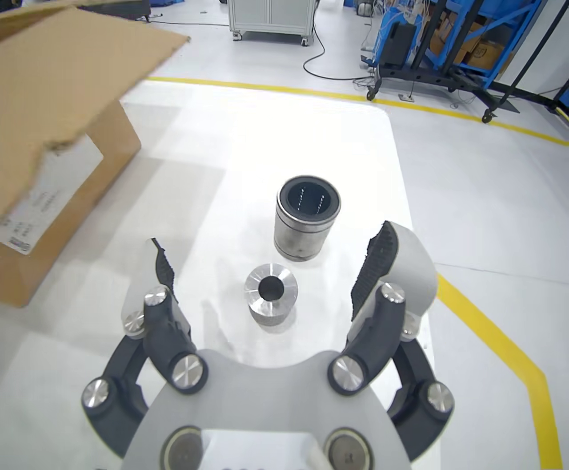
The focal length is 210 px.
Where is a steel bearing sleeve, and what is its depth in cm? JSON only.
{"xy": [307, 219], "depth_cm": 15.7}
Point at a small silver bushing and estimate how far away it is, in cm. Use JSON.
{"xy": [271, 289], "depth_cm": 15.5}
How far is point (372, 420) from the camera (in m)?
0.050
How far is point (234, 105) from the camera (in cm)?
36.0
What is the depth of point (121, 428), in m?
0.056
